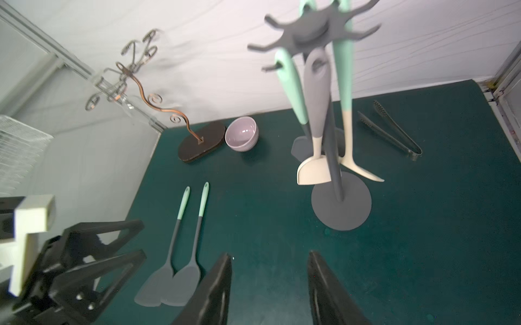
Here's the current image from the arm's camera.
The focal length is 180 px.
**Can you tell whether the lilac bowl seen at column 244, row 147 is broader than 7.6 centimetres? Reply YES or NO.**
YES

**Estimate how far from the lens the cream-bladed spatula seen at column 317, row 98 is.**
roughly 18.2 centimetres

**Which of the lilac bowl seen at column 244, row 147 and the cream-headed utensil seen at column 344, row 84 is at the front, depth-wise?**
the cream-headed utensil

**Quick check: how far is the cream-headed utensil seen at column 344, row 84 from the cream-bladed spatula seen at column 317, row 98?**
roughly 3.5 centimetres

